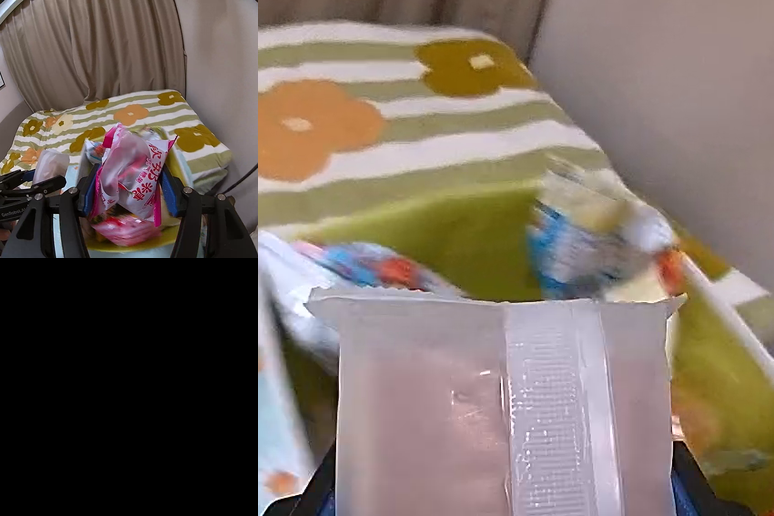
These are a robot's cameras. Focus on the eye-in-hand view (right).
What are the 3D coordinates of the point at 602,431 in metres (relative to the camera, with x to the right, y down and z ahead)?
(0.016, 0.031, 0.095)

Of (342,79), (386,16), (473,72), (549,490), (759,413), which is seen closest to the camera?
(549,490)

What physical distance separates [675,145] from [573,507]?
1034 mm

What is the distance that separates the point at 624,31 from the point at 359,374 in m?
1.17

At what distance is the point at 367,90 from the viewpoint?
980mm

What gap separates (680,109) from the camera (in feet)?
3.34

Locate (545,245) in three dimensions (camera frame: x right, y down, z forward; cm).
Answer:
(1.7, -0.7, 31.5)

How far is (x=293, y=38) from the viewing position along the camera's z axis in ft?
3.40

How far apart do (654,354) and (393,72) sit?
1.05 m

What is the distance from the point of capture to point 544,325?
10.4cm

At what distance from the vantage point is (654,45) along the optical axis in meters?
1.05

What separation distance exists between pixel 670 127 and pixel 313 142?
655 mm

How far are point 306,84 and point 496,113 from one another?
1.171 ft

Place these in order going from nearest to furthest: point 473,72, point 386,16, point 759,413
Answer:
point 759,413, point 473,72, point 386,16

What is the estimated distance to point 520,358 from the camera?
10.0 cm

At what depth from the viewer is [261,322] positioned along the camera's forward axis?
245mm

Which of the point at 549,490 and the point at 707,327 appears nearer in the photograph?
the point at 549,490

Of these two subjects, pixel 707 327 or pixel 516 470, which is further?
pixel 707 327

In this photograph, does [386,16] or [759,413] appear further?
[386,16]

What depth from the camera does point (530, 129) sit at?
0.98m

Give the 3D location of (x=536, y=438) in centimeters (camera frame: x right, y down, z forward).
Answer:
(0.4, 3.1, 9.2)

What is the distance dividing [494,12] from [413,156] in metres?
0.69

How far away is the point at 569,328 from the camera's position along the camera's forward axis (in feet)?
0.35
